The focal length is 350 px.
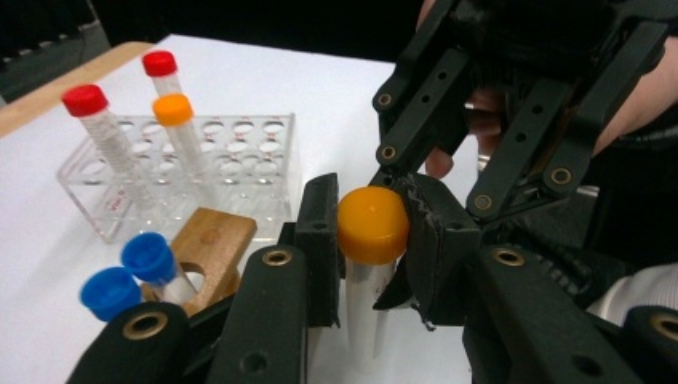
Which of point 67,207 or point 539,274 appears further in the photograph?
point 67,207

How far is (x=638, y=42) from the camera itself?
9.9cm

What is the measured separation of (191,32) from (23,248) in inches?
43.86

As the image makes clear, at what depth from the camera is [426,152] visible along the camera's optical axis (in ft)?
0.460

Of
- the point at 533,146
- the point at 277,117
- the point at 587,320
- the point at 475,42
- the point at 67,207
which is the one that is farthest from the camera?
the point at 67,207

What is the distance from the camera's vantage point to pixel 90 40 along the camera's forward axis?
2.066 m

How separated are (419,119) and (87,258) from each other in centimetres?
27.8

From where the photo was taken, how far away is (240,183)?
0.768ft

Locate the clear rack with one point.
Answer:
[240,160]

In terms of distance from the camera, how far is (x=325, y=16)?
36.38 inches

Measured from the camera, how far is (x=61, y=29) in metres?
2.029

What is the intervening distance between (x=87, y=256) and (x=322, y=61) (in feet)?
1.256

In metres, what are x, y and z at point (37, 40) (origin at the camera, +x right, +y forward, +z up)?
(-1.677, 1.920, 0.845)

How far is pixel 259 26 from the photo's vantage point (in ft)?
3.397

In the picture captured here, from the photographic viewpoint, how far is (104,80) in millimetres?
473

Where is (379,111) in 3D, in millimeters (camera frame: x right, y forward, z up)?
(16, 135, 32)

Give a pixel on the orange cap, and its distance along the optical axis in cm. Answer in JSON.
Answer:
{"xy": [373, 226], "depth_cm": 9.6}

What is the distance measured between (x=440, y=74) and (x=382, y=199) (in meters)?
0.062

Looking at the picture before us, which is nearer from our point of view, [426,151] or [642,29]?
[642,29]
